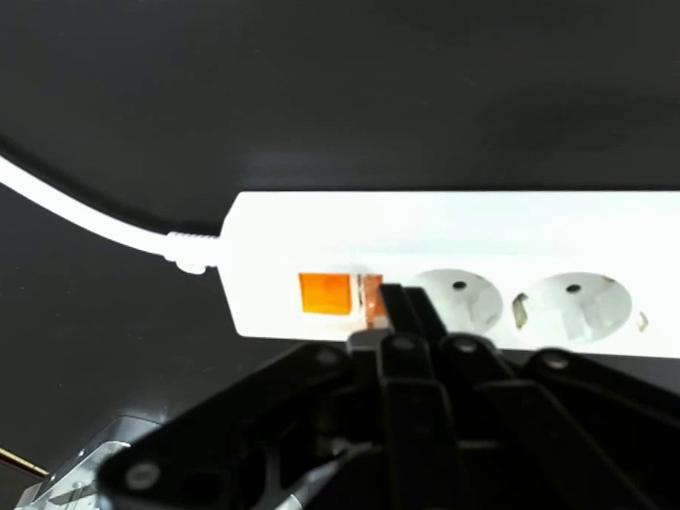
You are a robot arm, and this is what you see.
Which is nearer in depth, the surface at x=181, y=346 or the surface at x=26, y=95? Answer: the surface at x=26, y=95
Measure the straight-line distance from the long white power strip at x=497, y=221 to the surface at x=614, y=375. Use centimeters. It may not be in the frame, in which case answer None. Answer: 9.0 cm
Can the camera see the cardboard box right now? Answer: no
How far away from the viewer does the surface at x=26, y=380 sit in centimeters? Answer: 34.7 cm
